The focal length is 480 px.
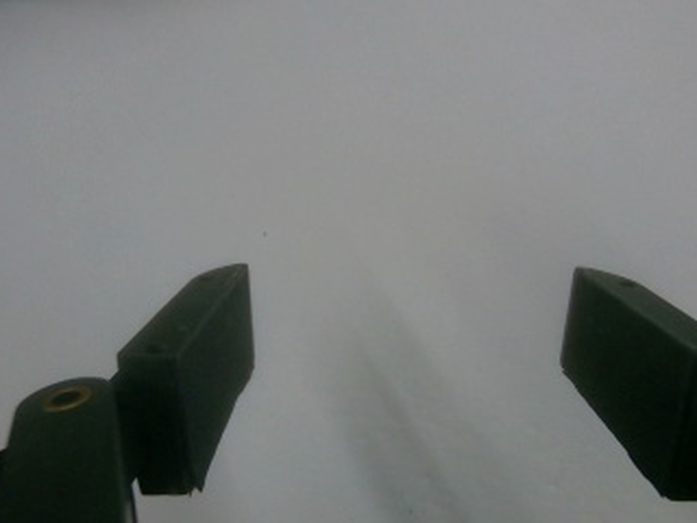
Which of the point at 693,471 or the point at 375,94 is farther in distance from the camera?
the point at 375,94

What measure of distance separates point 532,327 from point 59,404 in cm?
16.7

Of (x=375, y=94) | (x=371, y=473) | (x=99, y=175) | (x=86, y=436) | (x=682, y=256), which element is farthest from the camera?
(x=375, y=94)

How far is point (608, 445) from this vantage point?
16.6 centimetres

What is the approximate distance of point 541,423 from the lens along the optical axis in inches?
6.71

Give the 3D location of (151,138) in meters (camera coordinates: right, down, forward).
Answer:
(-0.099, -0.062, 0.242)

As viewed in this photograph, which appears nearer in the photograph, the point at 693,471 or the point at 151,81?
the point at 693,471

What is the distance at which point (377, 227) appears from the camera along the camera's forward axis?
214mm

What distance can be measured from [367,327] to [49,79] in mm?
225

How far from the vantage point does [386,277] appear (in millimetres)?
201

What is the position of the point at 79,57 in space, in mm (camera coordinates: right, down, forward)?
(-152, -116, 272)

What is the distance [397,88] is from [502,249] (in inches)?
4.43

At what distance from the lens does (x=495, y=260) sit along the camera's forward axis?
206 mm

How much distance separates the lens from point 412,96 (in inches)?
10.15

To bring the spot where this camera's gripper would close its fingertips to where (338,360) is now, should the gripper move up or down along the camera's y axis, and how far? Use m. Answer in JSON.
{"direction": "down", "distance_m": 0.032}

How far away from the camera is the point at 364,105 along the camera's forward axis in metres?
0.254

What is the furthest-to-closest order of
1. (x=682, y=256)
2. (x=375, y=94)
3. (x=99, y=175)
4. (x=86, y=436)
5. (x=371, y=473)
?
1. (x=375, y=94)
2. (x=99, y=175)
3. (x=682, y=256)
4. (x=371, y=473)
5. (x=86, y=436)

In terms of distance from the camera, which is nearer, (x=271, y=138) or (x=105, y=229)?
(x=105, y=229)

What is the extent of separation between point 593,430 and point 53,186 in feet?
0.834

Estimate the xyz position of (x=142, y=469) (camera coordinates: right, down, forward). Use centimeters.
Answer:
(-3.2, 3.2, 7.4)

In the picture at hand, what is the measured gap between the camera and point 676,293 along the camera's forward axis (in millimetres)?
197

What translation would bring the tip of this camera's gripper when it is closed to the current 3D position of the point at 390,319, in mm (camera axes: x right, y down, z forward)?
(5, 17, 80)

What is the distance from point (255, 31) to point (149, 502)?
0.253 metres

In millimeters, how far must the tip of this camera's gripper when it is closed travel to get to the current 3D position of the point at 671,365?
56

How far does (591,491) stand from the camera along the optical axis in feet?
0.521

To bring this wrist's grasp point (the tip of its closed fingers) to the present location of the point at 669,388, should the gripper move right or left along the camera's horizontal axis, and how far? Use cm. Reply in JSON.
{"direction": "right", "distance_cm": 3.8}

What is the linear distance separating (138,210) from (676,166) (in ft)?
0.865
